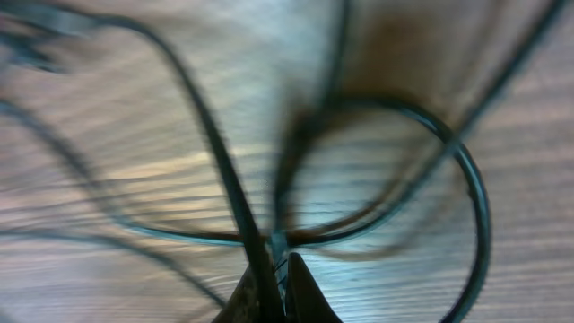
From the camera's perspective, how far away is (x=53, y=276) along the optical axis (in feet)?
0.625

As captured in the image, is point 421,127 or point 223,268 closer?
point 421,127

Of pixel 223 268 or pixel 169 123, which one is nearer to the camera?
pixel 169 123

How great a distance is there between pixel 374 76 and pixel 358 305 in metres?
0.118

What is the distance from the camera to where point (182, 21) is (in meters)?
0.105

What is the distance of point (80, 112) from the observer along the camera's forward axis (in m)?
0.130

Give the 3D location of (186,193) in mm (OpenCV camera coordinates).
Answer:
(-47, 16, 140)

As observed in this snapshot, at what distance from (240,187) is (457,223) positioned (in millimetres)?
95

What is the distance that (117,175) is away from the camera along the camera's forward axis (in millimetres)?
142

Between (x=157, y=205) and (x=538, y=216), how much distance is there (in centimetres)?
16.8

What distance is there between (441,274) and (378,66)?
0.101m

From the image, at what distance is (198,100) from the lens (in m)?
0.118

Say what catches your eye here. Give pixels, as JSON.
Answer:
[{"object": "cables", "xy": [226, 184]}]

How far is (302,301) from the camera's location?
0.063m

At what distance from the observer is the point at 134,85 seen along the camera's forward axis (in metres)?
0.120

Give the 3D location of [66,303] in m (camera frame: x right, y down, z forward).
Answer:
(-0.153, 0.101, 0.202)

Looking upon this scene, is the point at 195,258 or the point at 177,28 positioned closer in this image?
the point at 177,28

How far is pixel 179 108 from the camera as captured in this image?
121mm
